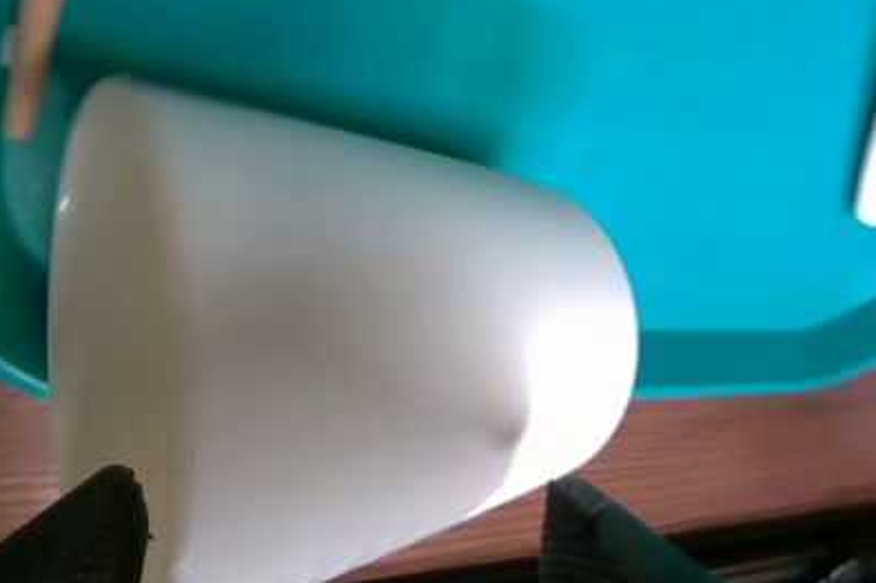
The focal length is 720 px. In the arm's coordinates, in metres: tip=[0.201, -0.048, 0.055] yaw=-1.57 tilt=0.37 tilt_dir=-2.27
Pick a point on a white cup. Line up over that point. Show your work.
White cup: pixel (347, 333)
Spot straight below the gripper: (246, 210)
Gap right in the image ≈ 0.003 m
Gap up in the image ≈ 0.022 m (measured in the arm's xy plane; from this camera angle, the point appears below the landing spot)
Image right, in the arm's axes = (cos(yaw), sin(yaw)) = (cos(-1.57), sin(-1.57)) = (0.001, -1.000)
Image up, in the arm's axes = (-sin(yaw), cos(yaw)) = (1.000, 0.001)
Move = gap right · image right + gap up · image up = 0.003 · (0.001, -1.000) + 0.022 · (1.000, 0.001) = (0.022, -0.003) m
New position = tip + move = (0.201, -0.048) + (0.022, -0.003) = (0.223, -0.051) m
Length of the move = √(0.022² + (-0.003)²) = 0.022 m
Lined up before moving (within 0.02 m)? 0.022 ≥ 0.02, so no
